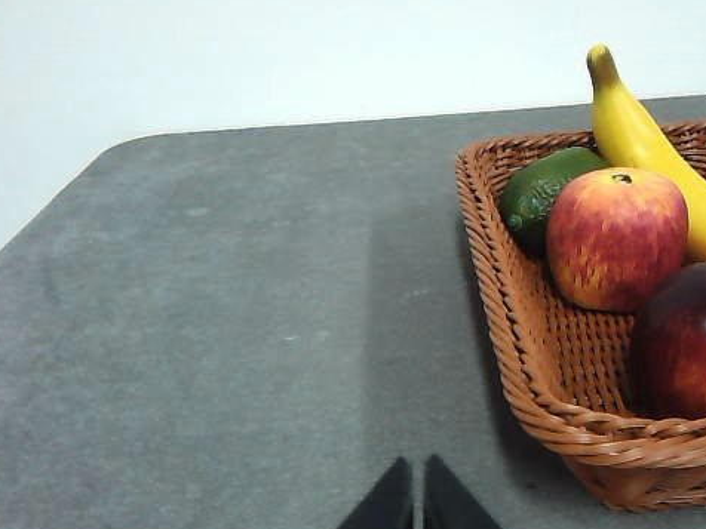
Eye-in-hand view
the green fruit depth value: 38 centimeters
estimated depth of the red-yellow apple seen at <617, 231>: 32 centimeters
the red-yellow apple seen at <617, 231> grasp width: 7 centimeters
